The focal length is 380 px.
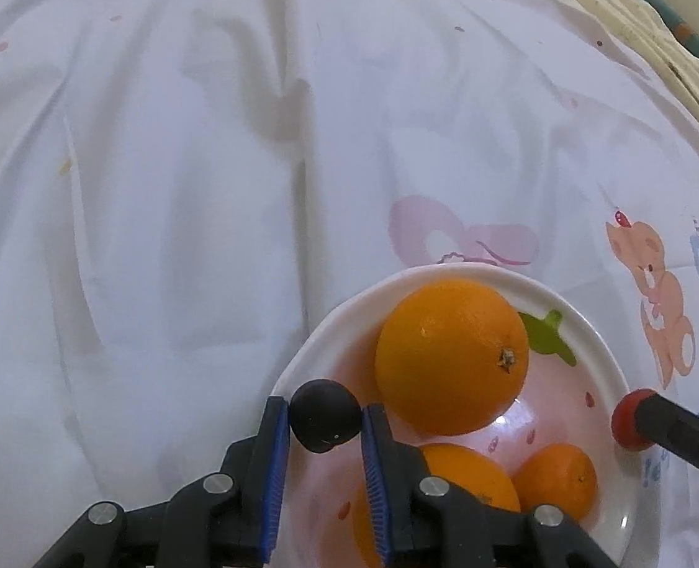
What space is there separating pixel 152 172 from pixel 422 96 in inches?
7.35

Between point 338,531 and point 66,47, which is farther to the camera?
point 66,47

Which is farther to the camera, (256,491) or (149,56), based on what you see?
(149,56)

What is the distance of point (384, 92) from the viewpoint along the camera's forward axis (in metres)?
0.24

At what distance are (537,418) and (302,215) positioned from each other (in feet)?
0.51

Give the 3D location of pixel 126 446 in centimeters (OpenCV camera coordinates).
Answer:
(-8.2, 5.9, 11.4)

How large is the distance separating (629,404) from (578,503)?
0.05 metres

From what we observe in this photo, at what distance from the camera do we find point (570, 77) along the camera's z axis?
328mm

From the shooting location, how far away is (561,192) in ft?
0.77

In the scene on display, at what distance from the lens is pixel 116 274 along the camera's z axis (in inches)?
5.45

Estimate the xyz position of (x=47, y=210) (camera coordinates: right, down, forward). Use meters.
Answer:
(-0.143, -0.039, 0.139)

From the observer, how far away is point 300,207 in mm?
173

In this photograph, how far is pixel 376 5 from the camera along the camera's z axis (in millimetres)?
288

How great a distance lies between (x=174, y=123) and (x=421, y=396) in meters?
0.18

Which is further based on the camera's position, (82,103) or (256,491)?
(82,103)

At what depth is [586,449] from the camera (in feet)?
0.54

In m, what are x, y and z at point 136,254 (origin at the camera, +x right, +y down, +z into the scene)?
(-0.091, -0.014, 0.146)

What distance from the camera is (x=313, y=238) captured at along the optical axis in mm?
167

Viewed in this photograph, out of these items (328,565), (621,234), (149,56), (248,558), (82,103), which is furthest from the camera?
(621,234)

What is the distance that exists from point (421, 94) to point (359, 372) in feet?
0.67

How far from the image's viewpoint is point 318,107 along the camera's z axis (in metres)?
0.18

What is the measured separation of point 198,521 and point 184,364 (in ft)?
0.28

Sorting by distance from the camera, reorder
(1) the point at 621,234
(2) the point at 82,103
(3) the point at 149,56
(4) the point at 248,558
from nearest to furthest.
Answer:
(4) the point at 248,558 < (2) the point at 82,103 < (3) the point at 149,56 < (1) the point at 621,234
